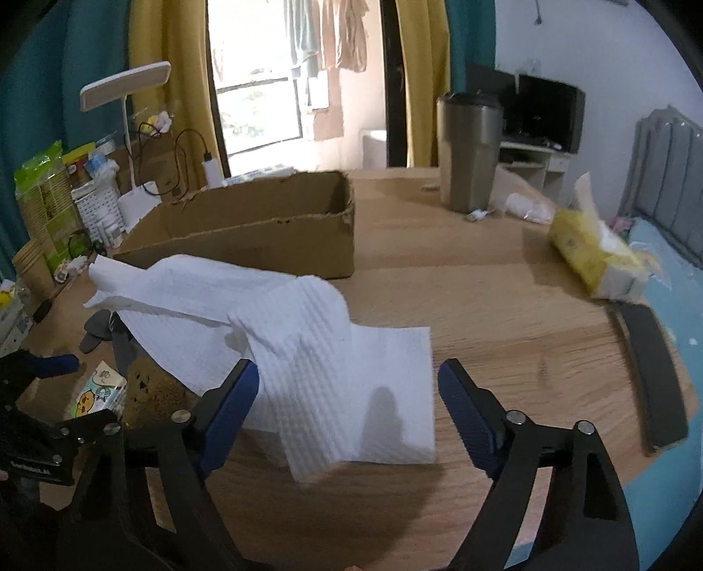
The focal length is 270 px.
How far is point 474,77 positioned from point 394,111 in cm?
55.6

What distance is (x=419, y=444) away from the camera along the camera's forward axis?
0.429ft

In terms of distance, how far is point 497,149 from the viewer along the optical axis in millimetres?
277

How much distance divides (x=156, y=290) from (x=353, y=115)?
2.638 m

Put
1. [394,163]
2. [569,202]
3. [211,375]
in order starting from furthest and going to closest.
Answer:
1. [569,202]
2. [394,163]
3. [211,375]

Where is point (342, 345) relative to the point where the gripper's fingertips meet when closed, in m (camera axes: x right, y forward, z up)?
(-0.004, 0.005, 0.007)

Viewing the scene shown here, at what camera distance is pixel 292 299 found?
5.79 inches

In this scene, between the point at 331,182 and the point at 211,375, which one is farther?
the point at 331,182

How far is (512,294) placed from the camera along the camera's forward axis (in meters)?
0.216

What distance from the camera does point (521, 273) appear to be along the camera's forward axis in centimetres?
23.6

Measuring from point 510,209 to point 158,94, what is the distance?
2.652ft

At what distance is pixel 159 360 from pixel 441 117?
1.262 feet

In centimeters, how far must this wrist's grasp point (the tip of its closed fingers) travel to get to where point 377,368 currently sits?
5.1

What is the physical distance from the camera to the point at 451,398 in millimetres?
94

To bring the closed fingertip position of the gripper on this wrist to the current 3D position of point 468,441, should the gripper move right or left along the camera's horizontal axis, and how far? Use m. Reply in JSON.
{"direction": "right", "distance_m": 0.040}

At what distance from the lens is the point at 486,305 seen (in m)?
0.210

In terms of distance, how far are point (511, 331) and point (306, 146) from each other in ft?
8.379

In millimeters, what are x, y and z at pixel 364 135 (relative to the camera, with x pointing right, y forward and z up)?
(171, 2355, 1487)

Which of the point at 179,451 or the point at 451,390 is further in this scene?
the point at 451,390

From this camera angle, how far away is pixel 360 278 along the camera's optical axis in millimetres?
250

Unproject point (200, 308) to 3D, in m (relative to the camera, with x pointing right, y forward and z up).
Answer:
(-0.104, 0.171, -0.015)

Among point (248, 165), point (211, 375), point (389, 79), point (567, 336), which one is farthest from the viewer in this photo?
point (248, 165)

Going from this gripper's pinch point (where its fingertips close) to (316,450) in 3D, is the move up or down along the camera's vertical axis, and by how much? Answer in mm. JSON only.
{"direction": "down", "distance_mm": 32}

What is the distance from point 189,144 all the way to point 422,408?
733 mm

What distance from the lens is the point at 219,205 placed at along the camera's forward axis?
314 millimetres

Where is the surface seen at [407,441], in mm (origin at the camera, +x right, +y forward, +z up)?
(34, 133, -88)

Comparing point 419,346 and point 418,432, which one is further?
point 419,346
